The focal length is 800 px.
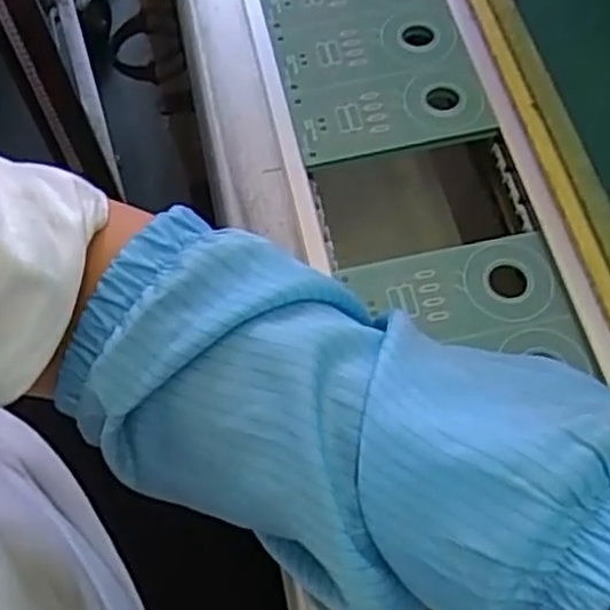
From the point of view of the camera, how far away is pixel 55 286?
0.877ft

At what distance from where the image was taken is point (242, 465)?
277mm

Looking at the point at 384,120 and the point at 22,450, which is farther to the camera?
the point at 22,450

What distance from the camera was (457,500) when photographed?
25.4 centimetres

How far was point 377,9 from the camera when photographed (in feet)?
1.47

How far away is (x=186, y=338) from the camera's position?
0.924 ft

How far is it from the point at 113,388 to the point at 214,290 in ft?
0.16

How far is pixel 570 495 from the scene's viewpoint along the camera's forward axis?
250mm

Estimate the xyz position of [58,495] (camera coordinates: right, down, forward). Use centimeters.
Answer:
(-14.3, 10.9, 46.5)

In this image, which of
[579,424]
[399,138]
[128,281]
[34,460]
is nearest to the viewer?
[579,424]

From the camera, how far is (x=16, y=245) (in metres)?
0.26

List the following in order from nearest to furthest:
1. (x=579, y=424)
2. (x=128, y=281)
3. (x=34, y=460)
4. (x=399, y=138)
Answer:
1. (x=579, y=424)
2. (x=128, y=281)
3. (x=399, y=138)
4. (x=34, y=460)

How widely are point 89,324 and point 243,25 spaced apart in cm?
21.6

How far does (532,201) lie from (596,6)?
0.19 metres

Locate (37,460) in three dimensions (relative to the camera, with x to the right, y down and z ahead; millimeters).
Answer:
(-159, 92, 474)

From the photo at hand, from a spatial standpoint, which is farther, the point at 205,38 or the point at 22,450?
the point at 22,450

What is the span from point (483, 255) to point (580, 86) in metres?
0.21

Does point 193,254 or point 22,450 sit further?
point 22,450

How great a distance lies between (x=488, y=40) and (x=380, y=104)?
72 mm

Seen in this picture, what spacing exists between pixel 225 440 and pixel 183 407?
0.065 feet

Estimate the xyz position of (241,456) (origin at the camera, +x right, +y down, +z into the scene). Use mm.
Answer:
(-22, 51, 277)

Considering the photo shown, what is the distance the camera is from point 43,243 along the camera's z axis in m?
0.27

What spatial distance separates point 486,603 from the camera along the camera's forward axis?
10.15 inches
